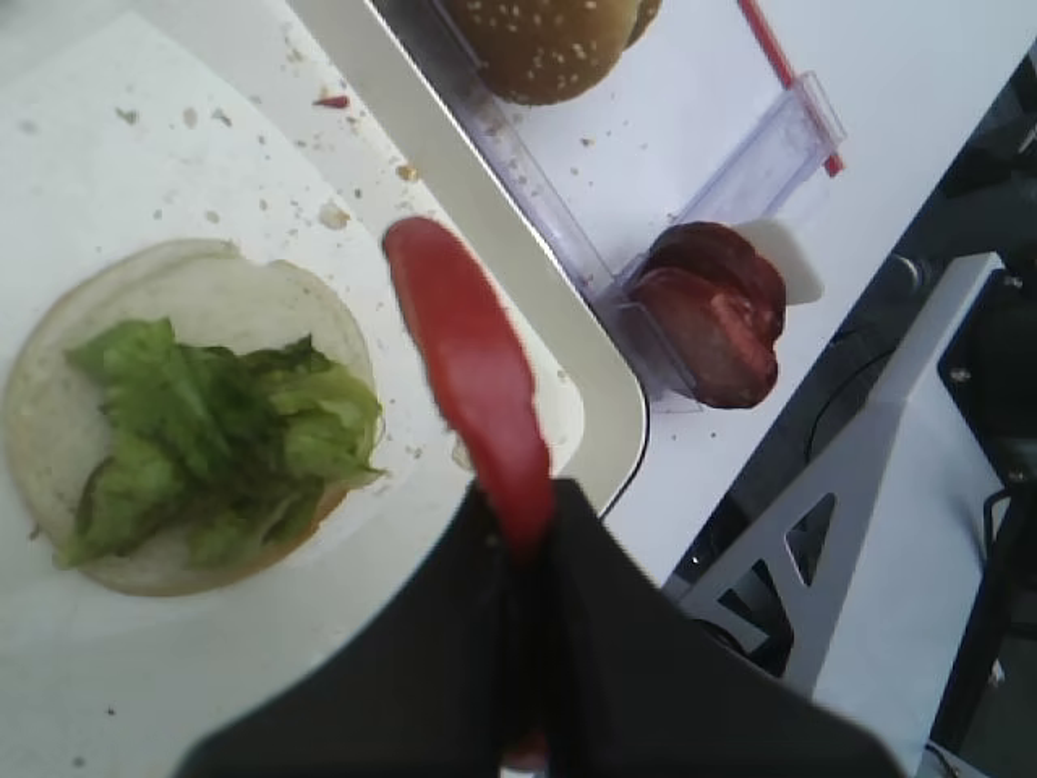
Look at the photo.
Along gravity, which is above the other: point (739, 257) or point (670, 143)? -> point (739, 257)
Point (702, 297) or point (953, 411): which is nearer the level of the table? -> point (953, 411)
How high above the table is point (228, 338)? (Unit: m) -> 0.017
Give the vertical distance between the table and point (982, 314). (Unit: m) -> 0.033
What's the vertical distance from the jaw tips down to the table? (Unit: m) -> 0.136
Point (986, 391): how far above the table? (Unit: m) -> 0.036
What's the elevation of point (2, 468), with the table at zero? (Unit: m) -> 0.000
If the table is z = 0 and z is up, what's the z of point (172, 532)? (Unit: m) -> 0.027
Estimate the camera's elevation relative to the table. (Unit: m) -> 0.236
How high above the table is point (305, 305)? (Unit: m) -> 0.017
